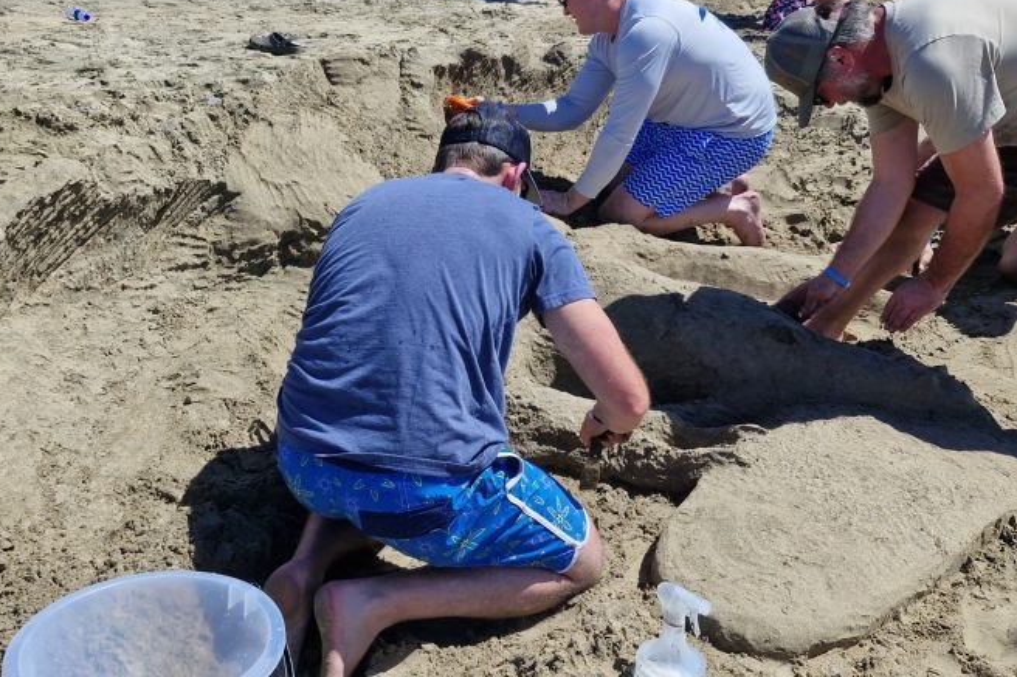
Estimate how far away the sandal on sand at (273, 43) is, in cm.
512.9
